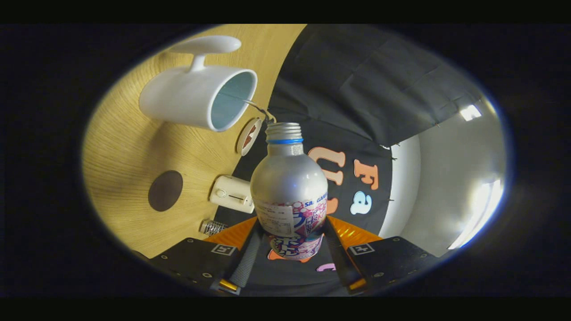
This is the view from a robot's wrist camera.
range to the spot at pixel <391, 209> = 136.9 centimetres.
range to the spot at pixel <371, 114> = 84.0 centimetres.
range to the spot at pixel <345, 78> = 63.4 centimetres.
